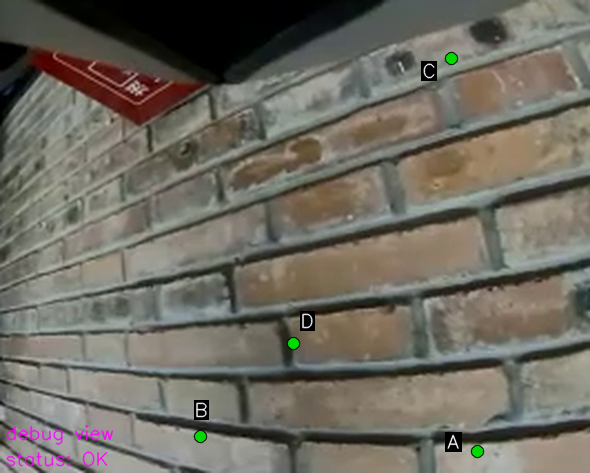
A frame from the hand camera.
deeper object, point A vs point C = point C
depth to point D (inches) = 12
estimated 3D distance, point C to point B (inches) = 18
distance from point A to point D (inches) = 7
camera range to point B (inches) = 13
